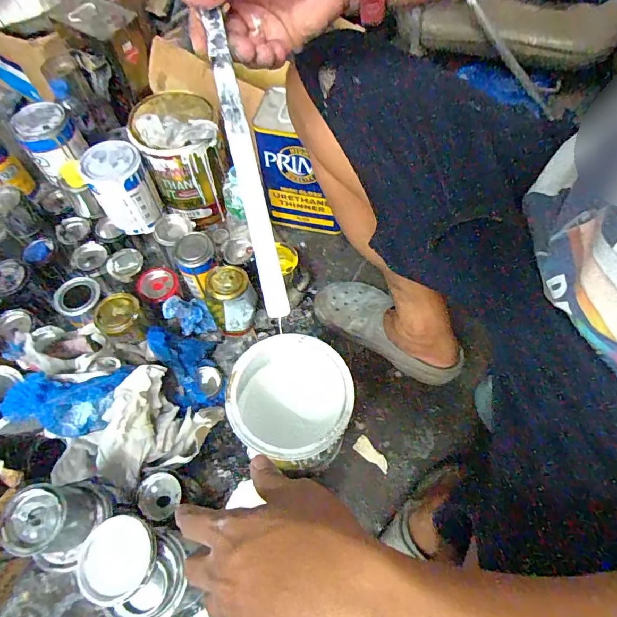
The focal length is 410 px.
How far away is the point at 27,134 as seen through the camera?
75.8 cm

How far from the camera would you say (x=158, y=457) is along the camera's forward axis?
63.5cm

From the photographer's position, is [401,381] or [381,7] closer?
[381,7]

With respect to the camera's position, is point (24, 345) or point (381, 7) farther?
point (24, 345)

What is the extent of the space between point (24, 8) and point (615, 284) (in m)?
1.15

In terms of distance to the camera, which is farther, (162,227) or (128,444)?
(162,227)

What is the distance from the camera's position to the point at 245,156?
0.34m

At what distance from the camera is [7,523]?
464mm

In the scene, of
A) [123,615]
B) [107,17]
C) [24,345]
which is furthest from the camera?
[107,17]

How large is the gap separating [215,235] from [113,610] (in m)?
0.65

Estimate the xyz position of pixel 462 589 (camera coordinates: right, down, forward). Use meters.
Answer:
(0.071, 0.129, 0.186)

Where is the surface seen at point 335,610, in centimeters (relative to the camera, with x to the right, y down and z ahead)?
(1.2, 13.9, 18.5)

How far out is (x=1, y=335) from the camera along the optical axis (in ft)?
2.35

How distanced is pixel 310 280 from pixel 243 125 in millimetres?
518

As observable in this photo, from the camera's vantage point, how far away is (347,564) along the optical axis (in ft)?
0.65

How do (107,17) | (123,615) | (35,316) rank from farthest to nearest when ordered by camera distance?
1. (107,17)
2. (35,316)
3. (123,615)

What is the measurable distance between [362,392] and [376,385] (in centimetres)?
2.9

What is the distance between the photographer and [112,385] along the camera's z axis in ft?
2.04

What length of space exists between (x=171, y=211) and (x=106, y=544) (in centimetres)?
60.7

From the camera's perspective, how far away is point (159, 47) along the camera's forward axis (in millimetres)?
876

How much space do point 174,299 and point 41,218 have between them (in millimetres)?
331

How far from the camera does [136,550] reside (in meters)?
0.50

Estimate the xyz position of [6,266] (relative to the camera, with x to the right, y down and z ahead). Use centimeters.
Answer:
(-54.2, -7.5, 74.4)
